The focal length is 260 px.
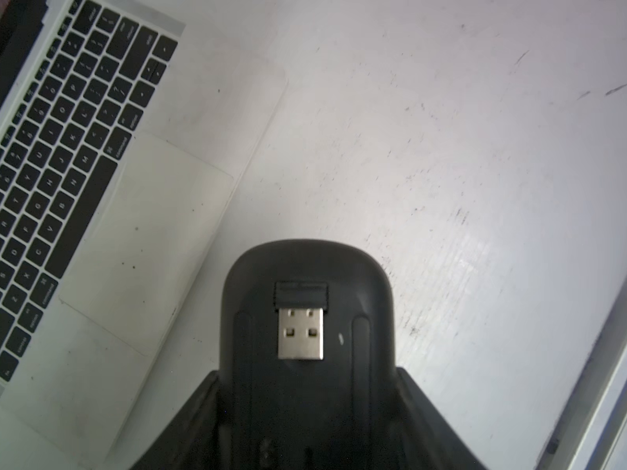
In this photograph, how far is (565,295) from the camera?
0.178m

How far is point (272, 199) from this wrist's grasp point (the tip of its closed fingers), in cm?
12.8

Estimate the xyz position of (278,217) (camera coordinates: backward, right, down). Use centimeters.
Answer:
(-19.5, -2.6, -1.2)

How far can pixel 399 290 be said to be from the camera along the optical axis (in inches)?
7.33

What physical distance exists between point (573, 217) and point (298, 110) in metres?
0.203

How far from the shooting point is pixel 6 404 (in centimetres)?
19.9

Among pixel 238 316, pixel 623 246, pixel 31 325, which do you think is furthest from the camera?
pixel 31 325

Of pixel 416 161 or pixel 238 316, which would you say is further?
pixel 416 161

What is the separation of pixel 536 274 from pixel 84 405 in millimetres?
332

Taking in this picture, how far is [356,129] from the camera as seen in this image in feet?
0.639

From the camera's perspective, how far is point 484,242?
0.184 m

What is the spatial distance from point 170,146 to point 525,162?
0.258 m

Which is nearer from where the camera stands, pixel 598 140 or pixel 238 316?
pixel 238 316

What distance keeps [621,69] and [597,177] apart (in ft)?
0.244

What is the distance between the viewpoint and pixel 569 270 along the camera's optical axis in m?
0.179

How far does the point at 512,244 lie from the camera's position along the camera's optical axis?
0.599 ft

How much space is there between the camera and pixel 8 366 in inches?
7.82

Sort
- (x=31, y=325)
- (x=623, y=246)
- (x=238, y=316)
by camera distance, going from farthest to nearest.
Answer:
(x=31, y=325)
(x=623, y=246)
(x=238, y=316)

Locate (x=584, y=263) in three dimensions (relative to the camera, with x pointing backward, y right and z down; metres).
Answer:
(-0.179, 0.181, 0.018)

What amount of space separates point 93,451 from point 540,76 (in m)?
0.410

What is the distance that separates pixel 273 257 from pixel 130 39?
0.239m

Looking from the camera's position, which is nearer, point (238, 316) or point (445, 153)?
point (238, 316)

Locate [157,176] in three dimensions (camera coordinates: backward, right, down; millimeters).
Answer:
(-199, -119, -41)

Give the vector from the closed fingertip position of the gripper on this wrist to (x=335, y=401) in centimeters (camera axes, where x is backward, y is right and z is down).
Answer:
(2.6, 0.7, -0.8)

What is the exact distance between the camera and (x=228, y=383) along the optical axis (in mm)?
72

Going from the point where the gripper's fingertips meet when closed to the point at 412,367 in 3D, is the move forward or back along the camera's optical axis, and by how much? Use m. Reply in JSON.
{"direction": "forward", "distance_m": 0.087}

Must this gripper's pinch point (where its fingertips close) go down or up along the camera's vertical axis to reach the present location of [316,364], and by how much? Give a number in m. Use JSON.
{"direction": "up", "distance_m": 0.017}
